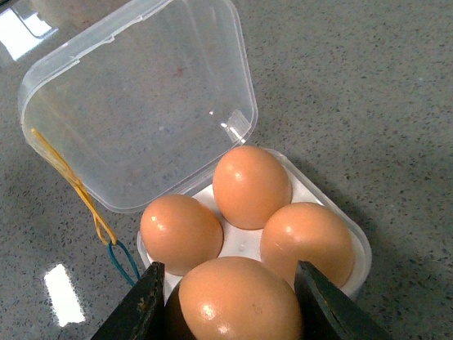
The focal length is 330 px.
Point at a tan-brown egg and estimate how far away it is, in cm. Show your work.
Position in the image: (306, 232)
Edge pixels: (260, 243), (352, 245)
Size in the image = sqrt((352 - 260)**2 + (245 - 243)**2) = 92 px
True size ~ 3.9 cm
Depth = focal length * true size / size in the image = 330 * 3.9 / 92 = 14.0 cm
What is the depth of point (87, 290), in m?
0.231
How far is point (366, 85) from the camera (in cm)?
24.3
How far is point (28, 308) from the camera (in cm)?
24.1
